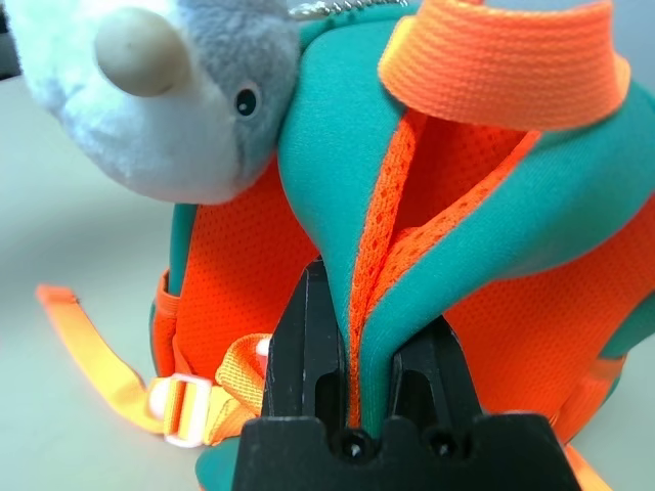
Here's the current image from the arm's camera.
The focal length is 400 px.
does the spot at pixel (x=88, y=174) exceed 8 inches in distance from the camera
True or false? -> True.
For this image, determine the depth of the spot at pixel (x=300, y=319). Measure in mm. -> 92 millimetres.
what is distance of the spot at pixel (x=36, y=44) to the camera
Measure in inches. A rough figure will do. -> 4 inches.
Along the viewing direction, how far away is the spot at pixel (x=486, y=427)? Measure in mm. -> 65 millimetres.
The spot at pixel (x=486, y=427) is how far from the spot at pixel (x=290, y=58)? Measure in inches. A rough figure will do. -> 4 inches.
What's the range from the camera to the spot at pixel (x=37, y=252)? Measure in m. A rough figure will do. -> 0.39 metres.
